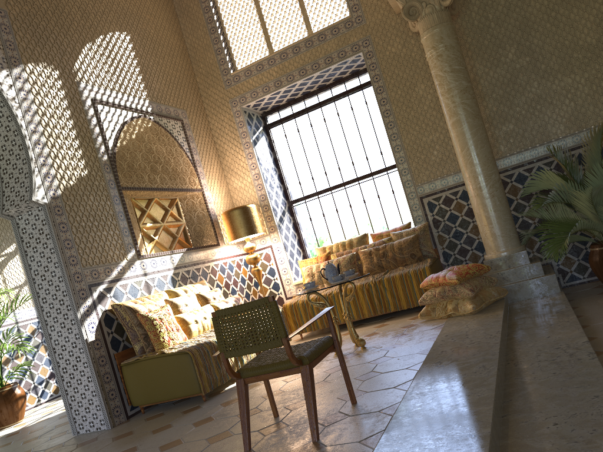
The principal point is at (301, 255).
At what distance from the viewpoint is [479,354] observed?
17.2 ft

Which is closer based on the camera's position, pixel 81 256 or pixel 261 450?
pixel 261 450

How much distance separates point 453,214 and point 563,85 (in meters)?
2.82

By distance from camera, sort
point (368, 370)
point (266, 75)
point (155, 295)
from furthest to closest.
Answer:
point (266, 75)
point (155, 295)
point (368, 370)

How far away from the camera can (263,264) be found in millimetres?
11390

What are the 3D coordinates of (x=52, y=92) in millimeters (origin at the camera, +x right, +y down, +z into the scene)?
(-3631, -2366, 7592)

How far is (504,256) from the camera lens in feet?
28.2

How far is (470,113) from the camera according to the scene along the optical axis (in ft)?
28.4

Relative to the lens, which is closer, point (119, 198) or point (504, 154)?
point (119, 198)

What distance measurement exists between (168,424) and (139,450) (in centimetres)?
77

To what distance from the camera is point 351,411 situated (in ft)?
15.1

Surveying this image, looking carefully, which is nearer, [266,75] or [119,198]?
[119,198]

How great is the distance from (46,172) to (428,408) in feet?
19.2

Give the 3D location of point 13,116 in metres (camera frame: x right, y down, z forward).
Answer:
(-3.78, -1.82, 6.86)

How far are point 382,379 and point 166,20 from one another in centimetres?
930

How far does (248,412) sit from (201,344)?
2692 millimetres

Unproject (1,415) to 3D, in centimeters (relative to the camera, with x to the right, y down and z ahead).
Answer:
(-557, 298, 968)

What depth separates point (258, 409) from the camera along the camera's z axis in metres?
5.62

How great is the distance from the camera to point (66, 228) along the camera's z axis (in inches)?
281

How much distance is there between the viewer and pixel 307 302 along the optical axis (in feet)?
31.7

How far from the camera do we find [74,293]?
22.8ft

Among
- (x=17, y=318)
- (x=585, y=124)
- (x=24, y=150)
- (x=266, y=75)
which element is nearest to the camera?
(x=24, y=150)

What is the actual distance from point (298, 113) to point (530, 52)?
4863mm
